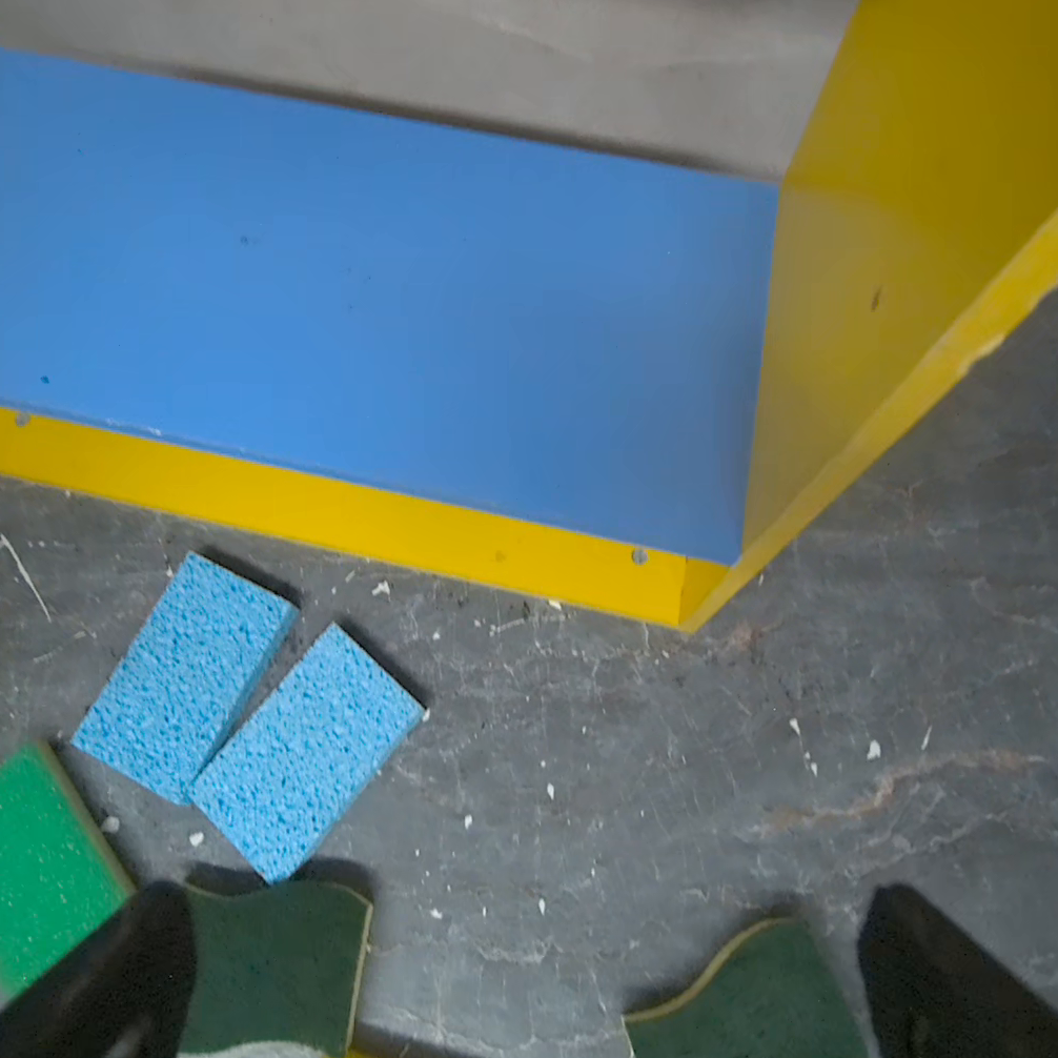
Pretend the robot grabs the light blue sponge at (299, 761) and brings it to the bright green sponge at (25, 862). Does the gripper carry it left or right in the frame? left
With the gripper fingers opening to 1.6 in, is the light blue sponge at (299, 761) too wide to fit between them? yes
